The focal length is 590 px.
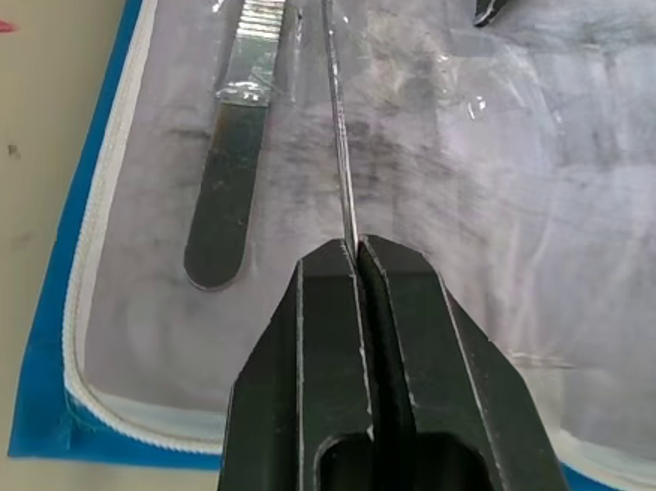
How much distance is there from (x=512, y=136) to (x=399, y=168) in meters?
0.031

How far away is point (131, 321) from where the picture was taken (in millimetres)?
113

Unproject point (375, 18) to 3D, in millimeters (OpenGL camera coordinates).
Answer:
(12, 58, -149)

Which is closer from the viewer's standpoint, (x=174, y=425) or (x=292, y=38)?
(x=174, y=425)

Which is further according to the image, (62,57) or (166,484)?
(62,57)

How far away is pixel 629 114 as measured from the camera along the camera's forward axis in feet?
0.484

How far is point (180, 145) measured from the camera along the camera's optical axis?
0.128 metres

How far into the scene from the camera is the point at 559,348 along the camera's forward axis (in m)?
0.123

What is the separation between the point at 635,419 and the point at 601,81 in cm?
8.2

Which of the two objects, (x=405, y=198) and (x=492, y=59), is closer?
(x=405, y=198)

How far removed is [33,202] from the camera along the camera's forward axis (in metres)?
0.126

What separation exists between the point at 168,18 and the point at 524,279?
0.103 metres

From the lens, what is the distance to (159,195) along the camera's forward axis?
12.4cm

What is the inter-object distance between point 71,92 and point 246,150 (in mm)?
47

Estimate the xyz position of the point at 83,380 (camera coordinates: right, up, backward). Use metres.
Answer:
(-0.045, -0.025, -0.105)

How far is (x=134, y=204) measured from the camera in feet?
0.402

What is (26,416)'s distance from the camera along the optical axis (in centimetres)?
10.9

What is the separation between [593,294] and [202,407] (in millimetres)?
85

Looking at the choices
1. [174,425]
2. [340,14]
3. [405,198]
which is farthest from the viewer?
[340,14]

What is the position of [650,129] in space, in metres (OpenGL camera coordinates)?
(0.080, 0.029, -0.147)

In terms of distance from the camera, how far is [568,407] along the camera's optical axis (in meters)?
0.120

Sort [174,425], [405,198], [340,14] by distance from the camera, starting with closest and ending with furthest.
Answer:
[174,425], [405,198], [340,14]

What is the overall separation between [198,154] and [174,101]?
0.050ft
